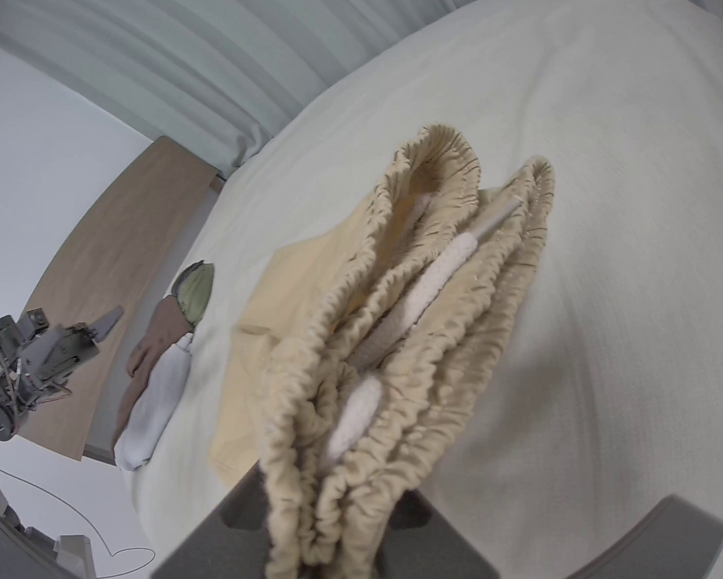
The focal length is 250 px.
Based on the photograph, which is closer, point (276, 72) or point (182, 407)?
point (182, 407)

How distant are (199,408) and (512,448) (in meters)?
0.355

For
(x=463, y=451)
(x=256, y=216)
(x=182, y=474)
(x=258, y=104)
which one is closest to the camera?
(x=463, y=451)

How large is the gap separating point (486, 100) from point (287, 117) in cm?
112.0

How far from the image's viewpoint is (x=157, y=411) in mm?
322

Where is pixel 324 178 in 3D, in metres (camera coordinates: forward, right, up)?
(0.371, -0.054, 0.171)

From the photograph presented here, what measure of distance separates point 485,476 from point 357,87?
32.41 inches

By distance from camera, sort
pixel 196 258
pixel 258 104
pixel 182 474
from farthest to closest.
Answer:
1. pixel 258 104
2. pixel 196 258
3. pixel 182 474

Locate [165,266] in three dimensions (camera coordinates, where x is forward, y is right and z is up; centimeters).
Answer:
(88.4, -83.4, 10.8)

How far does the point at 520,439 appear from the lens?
9.6 cm

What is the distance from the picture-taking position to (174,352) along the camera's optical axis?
0.378 meters

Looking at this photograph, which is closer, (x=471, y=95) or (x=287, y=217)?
(x=471, y=95)

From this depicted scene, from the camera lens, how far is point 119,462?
315 mm

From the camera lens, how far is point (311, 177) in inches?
16.18

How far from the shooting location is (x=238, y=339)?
22.0cm

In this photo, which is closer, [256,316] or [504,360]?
[504,360]

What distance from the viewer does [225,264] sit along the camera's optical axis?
0.487 meters

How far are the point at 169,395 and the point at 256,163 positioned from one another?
2.989 feet

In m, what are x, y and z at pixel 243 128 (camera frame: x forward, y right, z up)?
(1.052, -0.561, 0.817)

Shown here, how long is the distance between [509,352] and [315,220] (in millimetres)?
265

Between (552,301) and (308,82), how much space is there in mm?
1227

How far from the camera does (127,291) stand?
718 mm

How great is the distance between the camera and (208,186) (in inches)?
45.14
